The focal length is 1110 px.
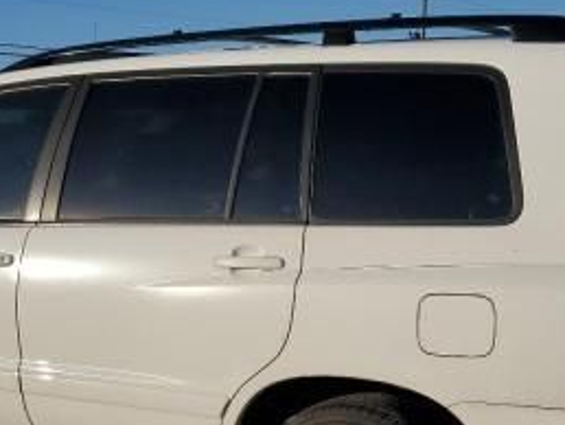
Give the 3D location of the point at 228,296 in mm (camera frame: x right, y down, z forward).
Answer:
(-160, 251, 3285)

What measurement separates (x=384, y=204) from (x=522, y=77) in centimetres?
51

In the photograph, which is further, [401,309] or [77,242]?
[77,242]

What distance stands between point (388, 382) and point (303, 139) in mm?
824

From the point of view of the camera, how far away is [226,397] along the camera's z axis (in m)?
3.29

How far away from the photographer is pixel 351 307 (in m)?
3.05

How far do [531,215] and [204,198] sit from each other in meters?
1.07

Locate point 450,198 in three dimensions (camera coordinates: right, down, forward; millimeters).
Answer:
(463, -38, 3087)

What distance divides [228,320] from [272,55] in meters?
0.88

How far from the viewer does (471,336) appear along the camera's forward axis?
9.46ft

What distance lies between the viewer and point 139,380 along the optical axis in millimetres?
3474

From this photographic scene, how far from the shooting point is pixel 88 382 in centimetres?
359

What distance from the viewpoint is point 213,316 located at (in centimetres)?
331

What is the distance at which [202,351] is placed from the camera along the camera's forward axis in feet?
10.9

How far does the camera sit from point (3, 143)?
13.5ft

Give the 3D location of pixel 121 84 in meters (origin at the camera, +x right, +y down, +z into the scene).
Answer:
(-0.56, -0.44, 3.89)

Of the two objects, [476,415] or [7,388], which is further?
[7,388]

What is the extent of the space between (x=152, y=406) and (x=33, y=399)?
0.53m

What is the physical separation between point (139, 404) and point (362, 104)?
46.0 inches

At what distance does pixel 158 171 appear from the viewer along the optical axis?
3.65 m

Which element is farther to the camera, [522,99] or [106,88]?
[106,88]
